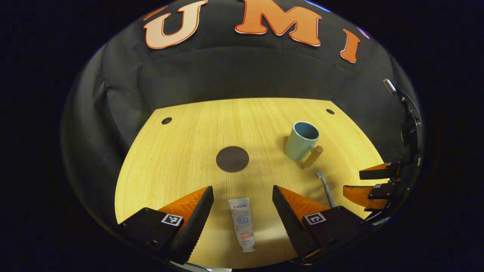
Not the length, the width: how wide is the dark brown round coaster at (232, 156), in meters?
0.092 m.
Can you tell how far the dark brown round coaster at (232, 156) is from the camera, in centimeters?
34.0 cm.
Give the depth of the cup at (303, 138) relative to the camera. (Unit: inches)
9.7 in.
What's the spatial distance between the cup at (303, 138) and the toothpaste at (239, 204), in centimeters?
22.1 cm.
